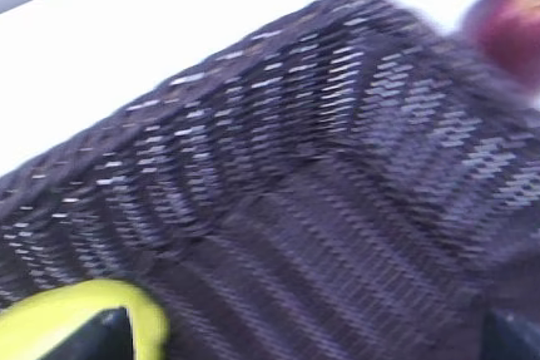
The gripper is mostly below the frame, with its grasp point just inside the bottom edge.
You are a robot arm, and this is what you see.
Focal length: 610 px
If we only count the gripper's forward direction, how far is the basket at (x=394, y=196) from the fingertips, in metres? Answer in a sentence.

Only counting the approach direction, the basket at (x=394, y=196) is forward of the fingertip plane by 0.257 m.

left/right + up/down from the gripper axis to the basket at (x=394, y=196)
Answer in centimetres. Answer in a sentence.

The alignment correction needed for the basket at (x=394, y=196) in the tool frame is 5.7 cm to the right and 6.5 cm down.

